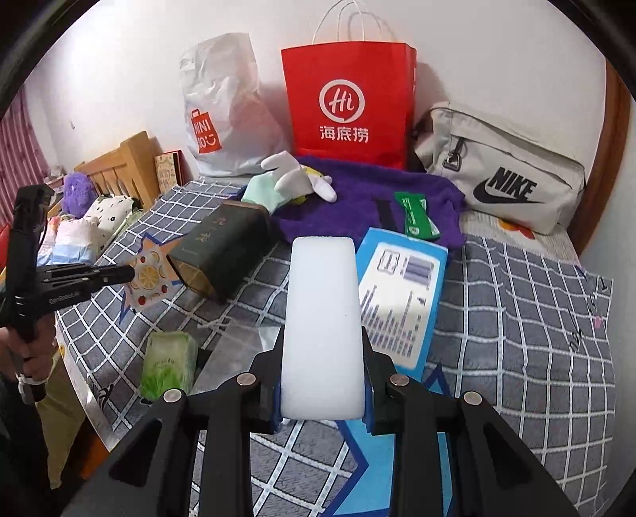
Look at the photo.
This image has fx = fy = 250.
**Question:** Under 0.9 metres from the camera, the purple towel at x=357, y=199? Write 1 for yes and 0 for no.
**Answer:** 1

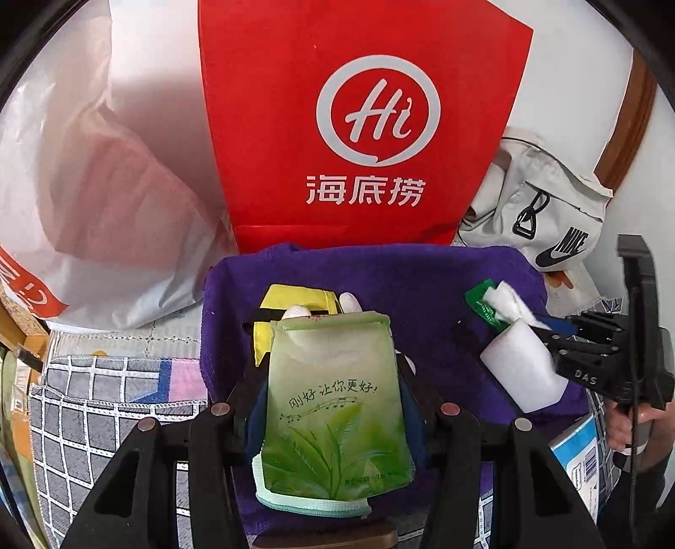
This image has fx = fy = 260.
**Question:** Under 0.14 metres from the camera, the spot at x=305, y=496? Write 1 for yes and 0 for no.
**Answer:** 1

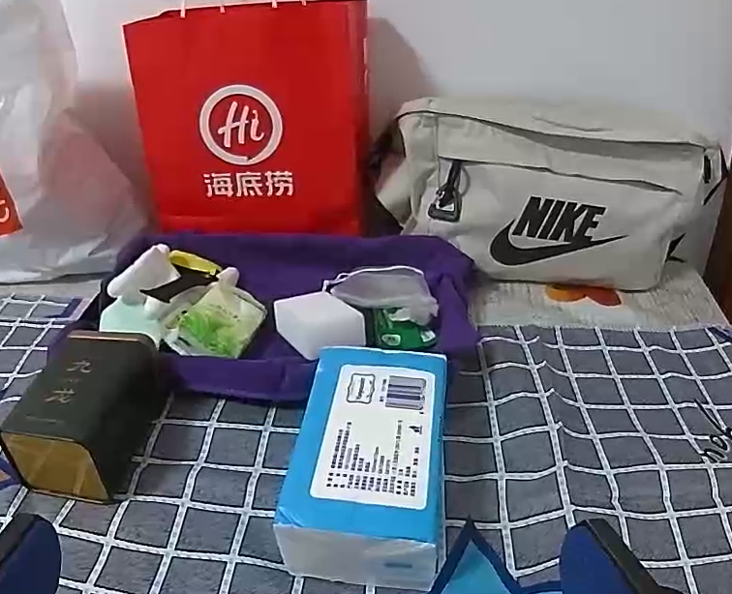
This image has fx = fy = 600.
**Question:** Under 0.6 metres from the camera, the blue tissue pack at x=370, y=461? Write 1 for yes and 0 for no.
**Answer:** 1

